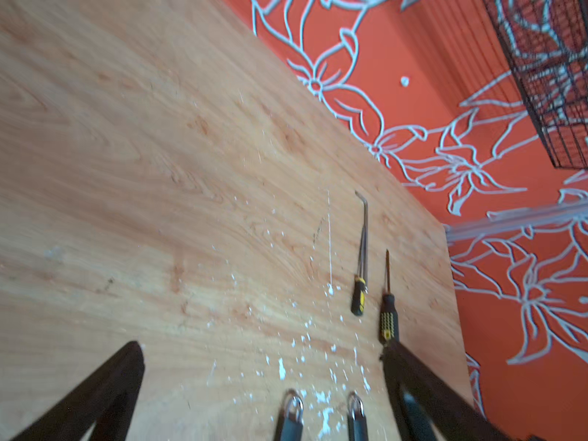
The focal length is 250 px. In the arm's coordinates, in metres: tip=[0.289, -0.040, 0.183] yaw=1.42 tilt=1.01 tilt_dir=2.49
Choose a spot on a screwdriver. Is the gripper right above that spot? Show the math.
Screwdriver: pixel (388, 314)
Where the gripper would land: (141, 332)
Error right in the picture: about 0.406 m
Error up in the picture: about 0.011 m
Picture right, in the arm's axes = (cos(yaw), sin(yaw)) = (cos(1.42), sin(1.42)) = (0.150, 0.989)
Picture up, in the arm's axes = (-sin(yaw), cos(yaw)) = (-0.989, 0.150)
Move = error right * picture right + error up * picture up = 0.406 * (0.150, 0.989) + 0.011 * (-0.989, 0.150) = (0.050, 0.403) m
Goal = tip + move = (0.289, -0.040) + (0.050, 0.403) = (0.339, 0.363) m
Length of the move = sqrt(0.050^2 + 0.403^2) = 0.406 m
Lined up (within 0.02 m)? 0.406 >= 0.02, so no
